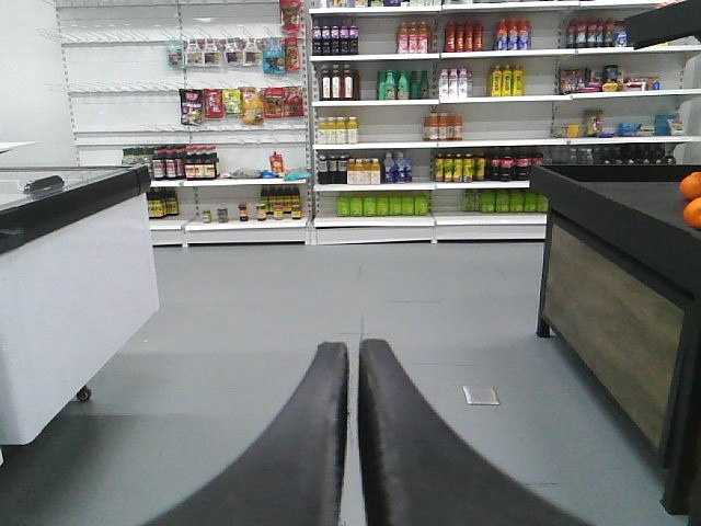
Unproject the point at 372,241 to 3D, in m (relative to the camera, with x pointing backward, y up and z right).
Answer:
(-3.929, 0.026, 0.188)

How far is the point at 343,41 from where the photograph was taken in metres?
3.72

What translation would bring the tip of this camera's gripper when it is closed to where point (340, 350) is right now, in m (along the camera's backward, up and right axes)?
(0.000, 0.007, -0.002)

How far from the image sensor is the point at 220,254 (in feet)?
12.34

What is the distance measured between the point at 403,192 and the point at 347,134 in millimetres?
604

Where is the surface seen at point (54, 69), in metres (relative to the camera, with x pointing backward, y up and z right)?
(-3.946, 1.269, -2.110)

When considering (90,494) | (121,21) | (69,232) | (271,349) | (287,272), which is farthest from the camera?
(121,21)

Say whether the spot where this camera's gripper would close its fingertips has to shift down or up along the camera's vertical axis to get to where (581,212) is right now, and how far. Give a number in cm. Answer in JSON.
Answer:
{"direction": "up", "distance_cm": 13.5}

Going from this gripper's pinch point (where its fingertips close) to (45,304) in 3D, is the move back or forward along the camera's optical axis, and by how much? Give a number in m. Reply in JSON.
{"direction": "forward", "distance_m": 1.136}

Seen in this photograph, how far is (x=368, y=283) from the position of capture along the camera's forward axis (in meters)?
3.13

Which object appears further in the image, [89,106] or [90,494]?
[89,106]

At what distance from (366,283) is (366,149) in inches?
51.56

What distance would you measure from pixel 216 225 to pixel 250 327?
1.60 m

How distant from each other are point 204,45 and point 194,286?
1.89 meters

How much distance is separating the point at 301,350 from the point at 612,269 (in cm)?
125.6

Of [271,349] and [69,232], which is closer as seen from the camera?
[69,232]

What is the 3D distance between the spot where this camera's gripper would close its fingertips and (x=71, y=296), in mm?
1431

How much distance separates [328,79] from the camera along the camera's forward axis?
3.75 metres

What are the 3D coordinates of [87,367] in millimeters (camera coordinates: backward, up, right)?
(-1447, -325, -688)

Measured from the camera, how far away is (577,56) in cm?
387.3

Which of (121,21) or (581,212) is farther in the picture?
(121,21)

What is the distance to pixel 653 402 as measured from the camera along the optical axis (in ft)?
4.78

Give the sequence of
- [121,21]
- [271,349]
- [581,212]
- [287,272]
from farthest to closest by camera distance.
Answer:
1. [121,21]
2. [287,272]
3. [271,349]
4. [581,212]

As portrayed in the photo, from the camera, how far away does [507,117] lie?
4.03m

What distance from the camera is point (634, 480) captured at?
1.50 metres

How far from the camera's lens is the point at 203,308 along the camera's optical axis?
2.80 m

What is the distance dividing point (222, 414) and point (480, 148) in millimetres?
2910
